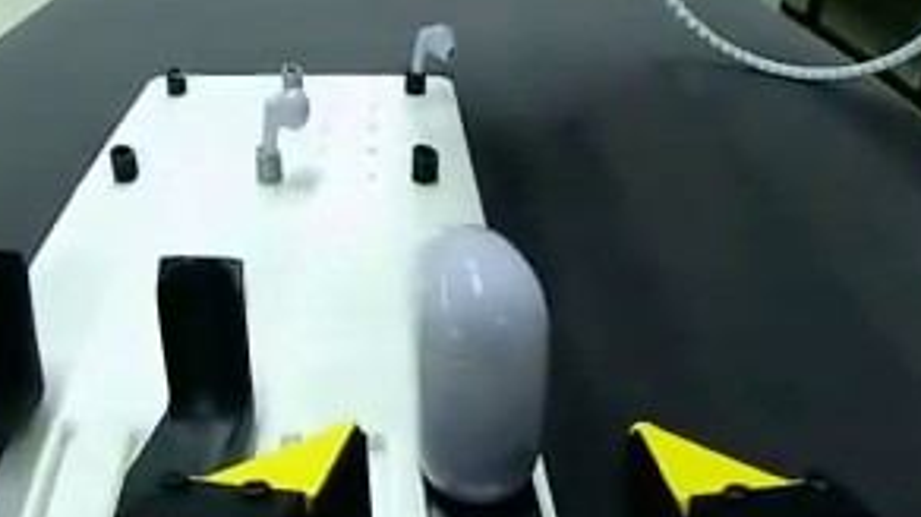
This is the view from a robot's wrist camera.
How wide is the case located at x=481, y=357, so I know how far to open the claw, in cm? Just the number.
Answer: 2.0
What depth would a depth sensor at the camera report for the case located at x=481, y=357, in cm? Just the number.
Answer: 10.1
